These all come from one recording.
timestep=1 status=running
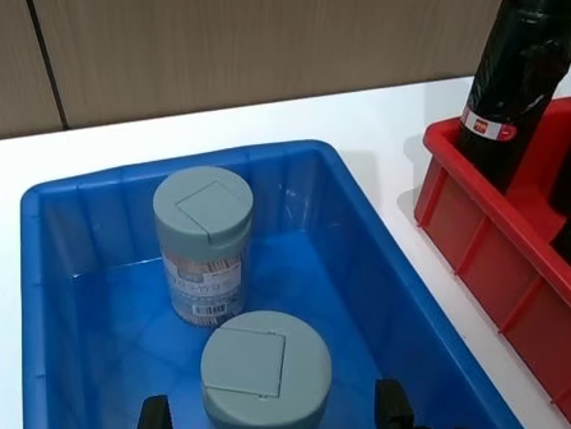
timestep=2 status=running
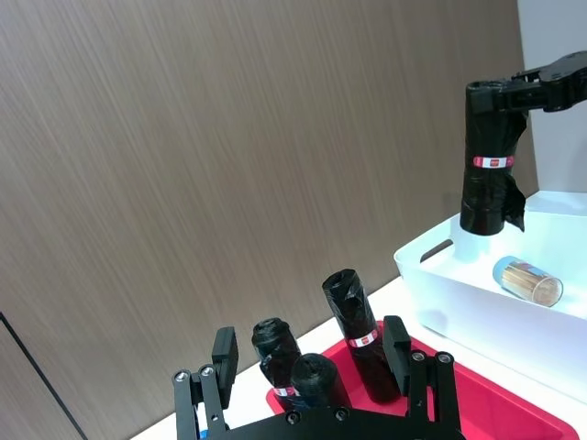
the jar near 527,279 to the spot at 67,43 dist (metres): 0.659
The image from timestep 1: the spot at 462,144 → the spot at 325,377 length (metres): 0.187
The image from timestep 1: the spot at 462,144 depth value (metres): 0.307
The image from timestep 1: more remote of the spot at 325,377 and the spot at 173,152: spot at 173,152
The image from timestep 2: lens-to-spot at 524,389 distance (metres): 0.396
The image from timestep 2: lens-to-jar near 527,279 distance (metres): 0.494
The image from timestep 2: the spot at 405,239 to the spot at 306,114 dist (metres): 0.302
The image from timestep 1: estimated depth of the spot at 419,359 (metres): 0.228
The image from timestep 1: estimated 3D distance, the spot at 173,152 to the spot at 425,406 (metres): 0.266
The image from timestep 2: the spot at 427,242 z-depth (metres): 0.558
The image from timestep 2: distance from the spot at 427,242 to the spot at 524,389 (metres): 0.227
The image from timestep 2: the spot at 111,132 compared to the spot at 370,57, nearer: spot at 111,132
